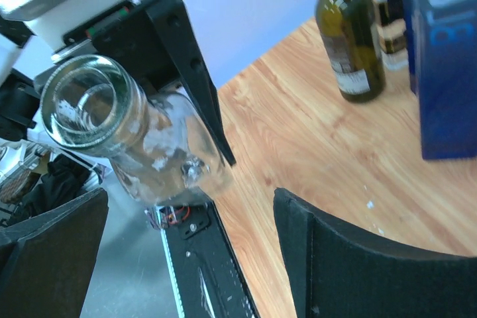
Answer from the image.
Q: With left and right reversed by mistake, which of the blue bottle located at (448, 26) or the dark green bottle located at (345, 19) would be picked as 'the one on the right'?
A: The dark green bottle.
Q: Turning the photo 90 degrees so its right edge becomes the bottom, would the dark green bottle located at (345, 19) be below or above the gripper?
A: Below.
Q: If the rule is 'grab the dark green bottle located at (345, 19) unless it is farther from the camera than the blue bottle located at (448, 26)', should the dark green bottle located at (345, 19) be grabbed?
A: No.
